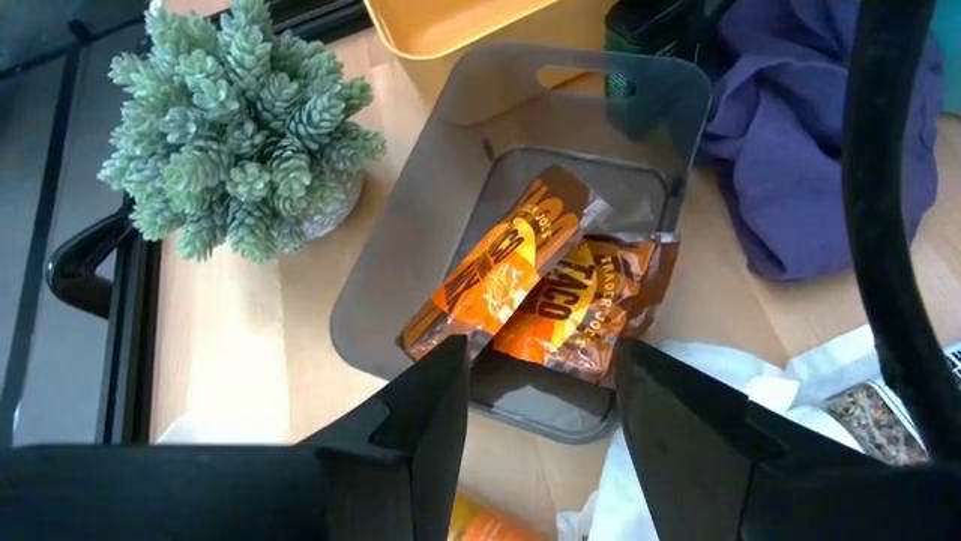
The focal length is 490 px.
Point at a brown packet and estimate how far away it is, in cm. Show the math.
Pixel: (592, 302)
Endpoints: (541, 364), (658, 233)
Size in pixels = √((658 - 541)² + (364 - 233)²) = 176 px
Physical size ≈ 8.5 cm
Depth = focal length × physical size / size in pixels = 490 × 8.5 / 176 = 23.7 cm
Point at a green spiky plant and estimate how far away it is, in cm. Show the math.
Pixel: (242, 152)
Endpoints: (149, 240), (298, 38)
Size in pixels = √((298 - 149)² + (240 - 38)²) = 251 px
Physical size ≈ 13.8 cm
Depth = focal length × physical size / size in pixels = 490 × 13.8 / 251 = 26.9 cm
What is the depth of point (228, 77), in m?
0.244
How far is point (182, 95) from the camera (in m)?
0.247
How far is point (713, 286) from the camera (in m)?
0.278
